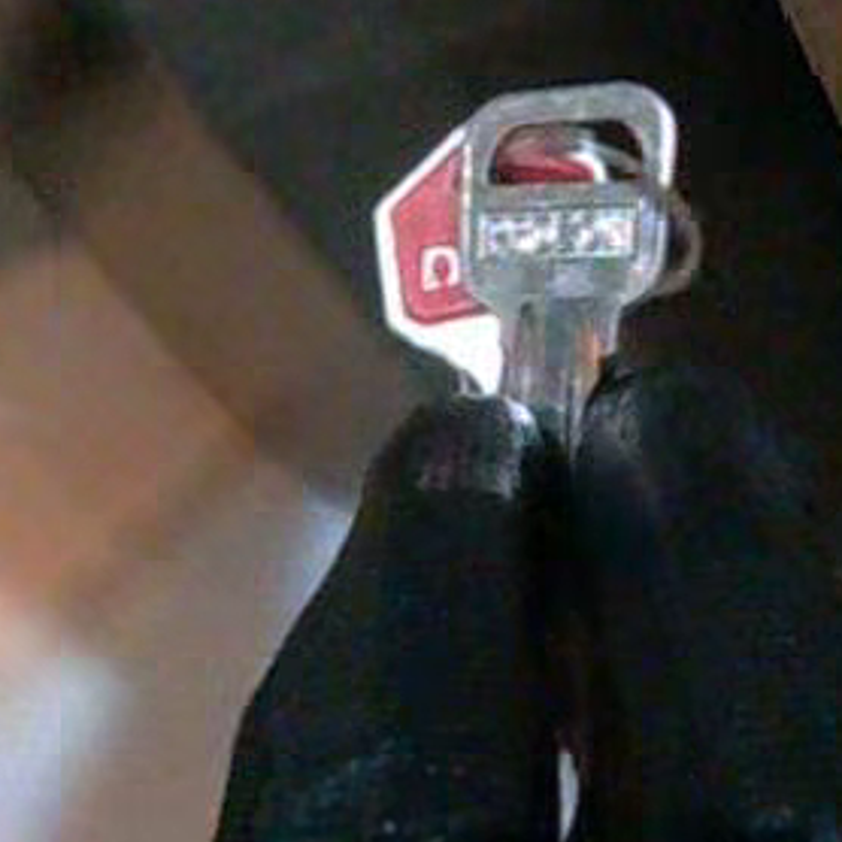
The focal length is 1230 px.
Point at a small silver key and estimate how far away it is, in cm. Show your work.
Position in the image: (558, 255)
Endpoints: (466, 258), (663, 266)
Apparent span = sqrt((663 - 466)^2 + (266 - 258)^2) = 197 px
Physical span: about 1.7 cm
Depth = focal length * physical span / apparent span = 1230 * 1.7 / 197 = 10.6 cm
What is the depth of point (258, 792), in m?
0.06
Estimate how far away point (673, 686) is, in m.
0.06
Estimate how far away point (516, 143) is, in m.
0.11
